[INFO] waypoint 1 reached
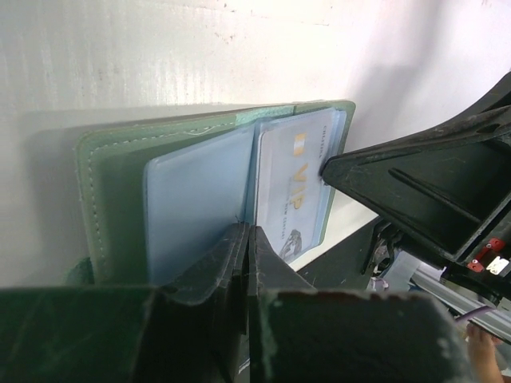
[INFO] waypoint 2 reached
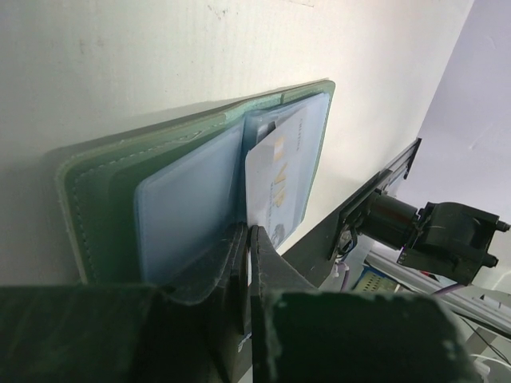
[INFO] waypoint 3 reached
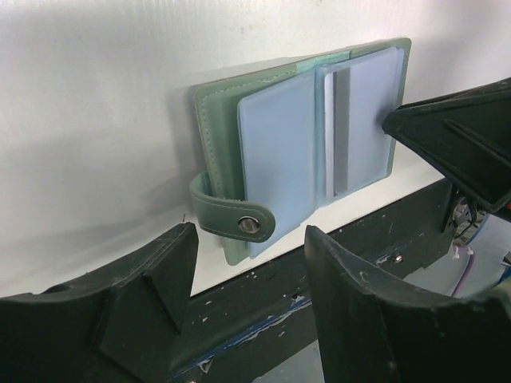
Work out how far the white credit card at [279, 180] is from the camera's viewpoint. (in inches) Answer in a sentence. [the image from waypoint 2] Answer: Measured from the camera, the white credit card at [279, 180] is 6.1 inches away.
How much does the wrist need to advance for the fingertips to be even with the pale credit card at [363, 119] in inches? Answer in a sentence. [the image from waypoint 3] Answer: The remaining forward travel before the fingers are even with the pale credit card at [363, 119] is 3.2 inches.
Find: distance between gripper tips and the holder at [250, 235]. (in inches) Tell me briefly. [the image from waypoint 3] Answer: Distance from the fingertips to the holder at [250, 235]: 0.8 inches.
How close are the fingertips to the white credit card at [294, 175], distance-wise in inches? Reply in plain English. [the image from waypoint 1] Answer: Distance from the fingertips to the white credit card at [294, 175]: 1.5 inches.
